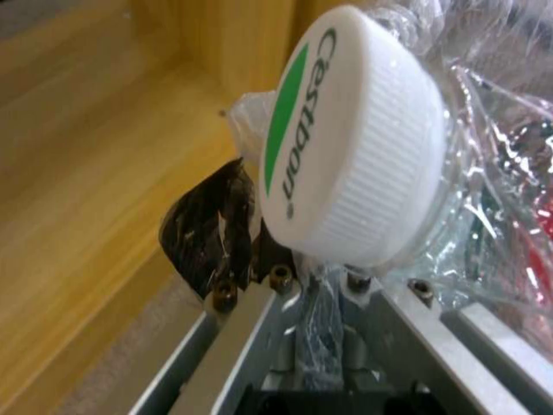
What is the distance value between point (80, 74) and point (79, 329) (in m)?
0.31

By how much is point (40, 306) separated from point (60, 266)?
37 mm

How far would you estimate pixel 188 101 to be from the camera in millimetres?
469

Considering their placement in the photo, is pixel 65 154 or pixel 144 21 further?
pixel 144 21

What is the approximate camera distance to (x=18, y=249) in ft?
1.09

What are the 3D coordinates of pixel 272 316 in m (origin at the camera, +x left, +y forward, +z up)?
(0.001, 0.092, -0.026)

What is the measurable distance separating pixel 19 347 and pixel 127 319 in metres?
0.12

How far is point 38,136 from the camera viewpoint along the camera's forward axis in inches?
15.49

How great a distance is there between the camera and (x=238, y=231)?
0.14 meters

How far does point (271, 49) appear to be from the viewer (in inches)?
15.85

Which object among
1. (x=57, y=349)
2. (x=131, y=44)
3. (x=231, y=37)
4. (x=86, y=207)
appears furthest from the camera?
(x=131, y=44)

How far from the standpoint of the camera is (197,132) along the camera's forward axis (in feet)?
1.46

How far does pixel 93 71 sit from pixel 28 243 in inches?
9.21

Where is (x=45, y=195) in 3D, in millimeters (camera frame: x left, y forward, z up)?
(300, 364, 13)

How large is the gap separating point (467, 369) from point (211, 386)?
2.43 inches

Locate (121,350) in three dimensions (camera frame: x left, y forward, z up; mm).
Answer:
(215, 390, -148)

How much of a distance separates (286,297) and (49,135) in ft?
1.48

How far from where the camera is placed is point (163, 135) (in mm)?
434

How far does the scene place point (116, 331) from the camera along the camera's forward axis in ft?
1.26

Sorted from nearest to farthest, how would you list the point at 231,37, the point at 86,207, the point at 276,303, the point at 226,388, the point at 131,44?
the point at 226,388, the point at 276,303, the point at 86,207, the point at 231,37, the point at 131,44

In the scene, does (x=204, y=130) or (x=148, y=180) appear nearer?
(x=148, y=180)

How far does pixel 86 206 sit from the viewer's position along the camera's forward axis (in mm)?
368

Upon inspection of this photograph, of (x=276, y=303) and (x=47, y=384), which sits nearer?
(x=276, y=303)
